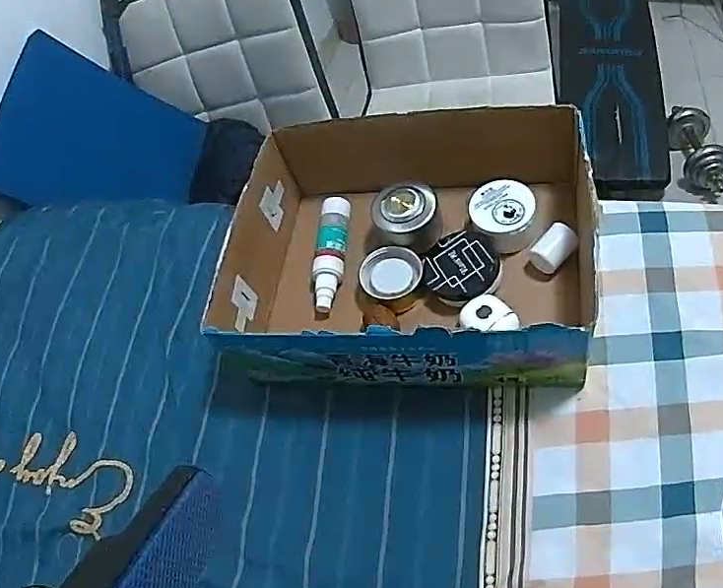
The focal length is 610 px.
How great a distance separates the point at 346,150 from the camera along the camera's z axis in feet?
2.136

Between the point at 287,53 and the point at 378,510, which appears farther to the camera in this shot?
the point at 287,53

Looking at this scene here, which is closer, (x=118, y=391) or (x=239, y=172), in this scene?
(x=118, y=391)

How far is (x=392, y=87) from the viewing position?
1280 mm

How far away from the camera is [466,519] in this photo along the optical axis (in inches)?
18.90

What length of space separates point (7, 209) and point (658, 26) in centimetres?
203.4

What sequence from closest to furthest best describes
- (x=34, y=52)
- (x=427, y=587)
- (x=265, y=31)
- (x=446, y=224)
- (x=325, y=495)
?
(x=427, y=587) < (x=325, y=495) < (x=446, y=224) < (x=34, y=52) < (x=265, y=31)

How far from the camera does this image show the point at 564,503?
46.1 centimetres

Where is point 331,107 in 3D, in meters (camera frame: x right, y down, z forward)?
(-0.069, -0.379, 1.206)

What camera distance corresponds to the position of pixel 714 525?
40.8cm

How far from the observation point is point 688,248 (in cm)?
54.8

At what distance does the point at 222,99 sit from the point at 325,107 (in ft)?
0.721

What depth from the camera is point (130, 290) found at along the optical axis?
2.356 ft

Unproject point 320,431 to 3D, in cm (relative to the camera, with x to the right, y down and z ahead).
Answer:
(-4.1, 12.9, 56.3)

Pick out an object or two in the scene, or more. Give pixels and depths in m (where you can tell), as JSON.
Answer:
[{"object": "weight bench", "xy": [609, 55], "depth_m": 1.524}, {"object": "checked cloth", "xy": [709, 376], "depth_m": 0.475}, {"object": "black round tin", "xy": [465, 266], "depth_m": 0.574}, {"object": "open cardboard box", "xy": [579, 189]}, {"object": "white spray bottle", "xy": [331, 251], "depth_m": 0.631}, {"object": "small white jar", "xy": [551, 247], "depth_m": 0.556}]

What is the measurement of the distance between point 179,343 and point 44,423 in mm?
208

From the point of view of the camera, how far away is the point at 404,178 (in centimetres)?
66.9

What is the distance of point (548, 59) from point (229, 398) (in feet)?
3.153
